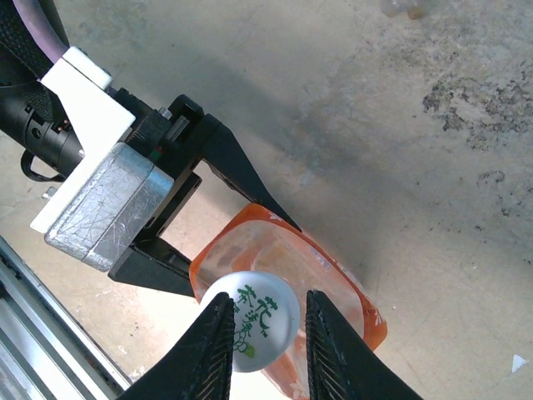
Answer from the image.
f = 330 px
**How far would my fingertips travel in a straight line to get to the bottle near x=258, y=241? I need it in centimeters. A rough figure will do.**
Looks like 8 cm.

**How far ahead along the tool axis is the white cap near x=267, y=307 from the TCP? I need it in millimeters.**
Something like 10 mm.

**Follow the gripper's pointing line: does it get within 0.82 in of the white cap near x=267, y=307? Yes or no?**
Yes

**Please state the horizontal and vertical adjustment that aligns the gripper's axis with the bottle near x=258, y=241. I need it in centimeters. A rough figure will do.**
You'd move 1 cm to the left and 3 cm down.

